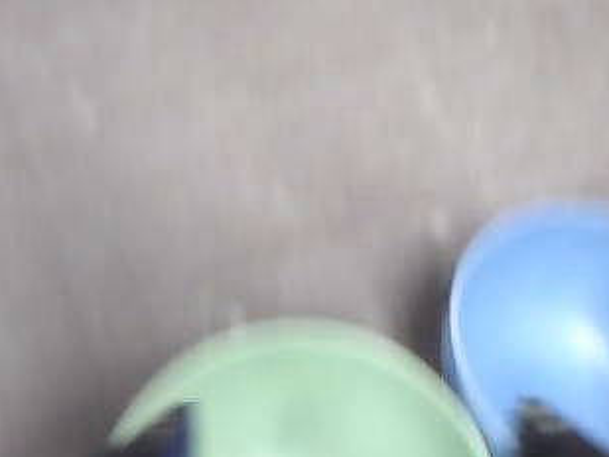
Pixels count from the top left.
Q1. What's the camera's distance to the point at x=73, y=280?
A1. The camera is 480 mm from the point at x=73, y=280.

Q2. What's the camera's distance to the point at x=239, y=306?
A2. The camera is 474 mm from the point at x=239, y=306.

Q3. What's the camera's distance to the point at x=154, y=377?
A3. The camera is 449 mm from the point at x=154, y=377.

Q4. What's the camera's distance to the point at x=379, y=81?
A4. The camera is 572 mm from the point at x=379, y=81.

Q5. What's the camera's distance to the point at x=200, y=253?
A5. The camera is 492 mm from the point at x=200, y=253.

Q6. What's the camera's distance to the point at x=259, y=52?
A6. The camera is 583 mm from the point at x=259, y=52.

